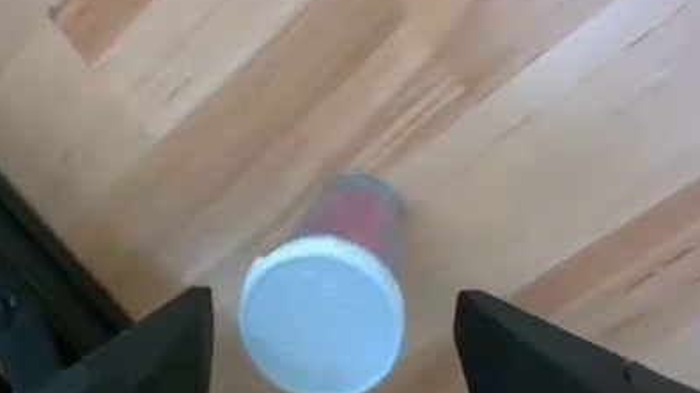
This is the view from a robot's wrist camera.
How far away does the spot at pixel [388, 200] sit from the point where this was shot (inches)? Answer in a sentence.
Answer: The spot at pixel [388, 200] lies at roughly 5.4 inches from the camera.
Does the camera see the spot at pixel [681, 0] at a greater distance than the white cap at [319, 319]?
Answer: yes
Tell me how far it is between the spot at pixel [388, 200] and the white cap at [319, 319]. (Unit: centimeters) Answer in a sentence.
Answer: The estimated distance from the white cap at [319, 319] to the spot at pixel [388, 200] is 5.3 centimeters.
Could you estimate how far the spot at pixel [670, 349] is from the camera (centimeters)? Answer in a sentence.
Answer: Along the camera's viewing axis, the spot at pixel [670, 349] is 15.0 centimeters out.
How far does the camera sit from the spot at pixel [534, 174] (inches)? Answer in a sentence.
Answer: Relative to the camera, the spot at pixel [534, 174] sits at a depth of 5.6 inches.
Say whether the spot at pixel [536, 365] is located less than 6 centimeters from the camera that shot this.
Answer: no
